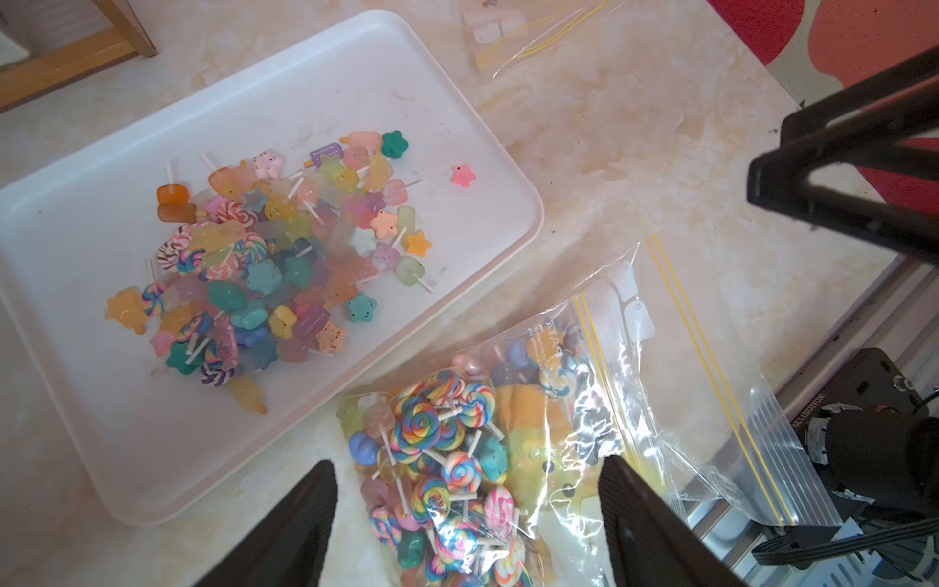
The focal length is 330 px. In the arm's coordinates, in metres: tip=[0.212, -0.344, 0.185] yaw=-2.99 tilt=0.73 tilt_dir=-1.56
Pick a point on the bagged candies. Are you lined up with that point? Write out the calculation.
Bagged candies: at (437, 432)
Where the gripper would land if lowered straight down: (441, 421)
Error right in the picture ≈ -0.002 m
Error up in the picture ≈ -0.007 m
Picture right, in the arm's axes = (cos(yaw), sin(yaw)) = (cos(-2.99), sin(-2.99)) = (-0.989, -0.151)
Picture up, in the arm's axes = (-sin(yaw), cos(yaw)) = (0.151, -0.989)
Move = error right · picture right + error up · picture up = -0.002 · (-0.989, -0.151) + (-0.007) · (0.151, -0.989) = (0.001, 0.007) m
Target = tip + move = (0.212, -0.344) + (0.001, 0.007) = (0.213, -0.337) m
Distance to move = √(0.001² + 0.007²) = 0.007 m
Lined up (within 0.02 m)? 0.007 < 0.02, so yes
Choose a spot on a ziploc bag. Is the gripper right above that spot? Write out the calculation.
Ziploc bag: at (558, 406)
Where the gripper would land if lowered straight down: (441, 421)
Error right in the picture ≈ 0.078 m
Error up in the picture ≈ 0.007 m
Picture right, in the arm's axes = (cos(yaw), sin(yaw)) = (cos(-2.99), sin(-2.99)) = (-0.989, -0.151)
Picture up, in the arm's axes = (-sin(yaw), cos(yaw)) = (0.151, -0.989)
Move = error right · picture right + error up · picture up = 0.078 · (-0.989, -0.151) + 0.007 · (0.151, -0.989) = (-0.076, -0.019) m
Target = tip + move = (0.212, -0.344) + (-0.076, -0.019) = (0.136, -0.363) m
Distance to move = √((-0.076)² + (-0.019)²) = 0.078 m
Lined up (within 0.02 m)? 0.078 ≥ 0.02, so no
